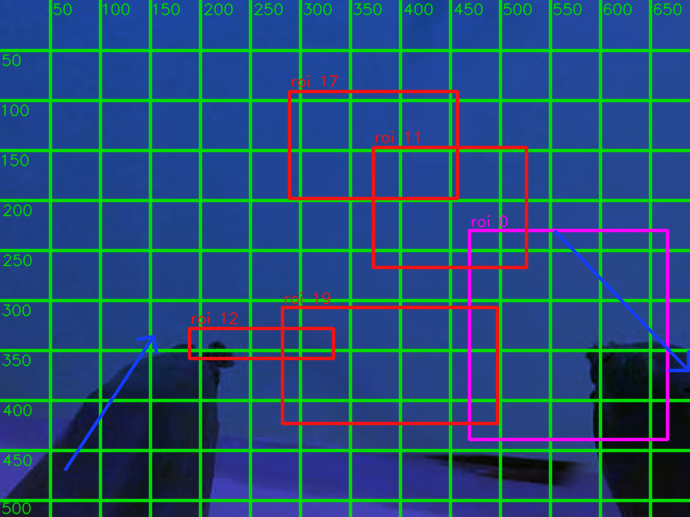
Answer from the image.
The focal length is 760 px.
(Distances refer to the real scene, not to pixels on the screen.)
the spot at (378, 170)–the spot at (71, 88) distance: 11.9 cm
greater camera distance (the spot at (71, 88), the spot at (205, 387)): the spot at (71, 88)
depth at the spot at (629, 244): 30.9 cm
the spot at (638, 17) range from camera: 27.3 cm
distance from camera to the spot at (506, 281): 31.6 cm
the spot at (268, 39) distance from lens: 27.5 cm
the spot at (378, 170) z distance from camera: 29.6 cm
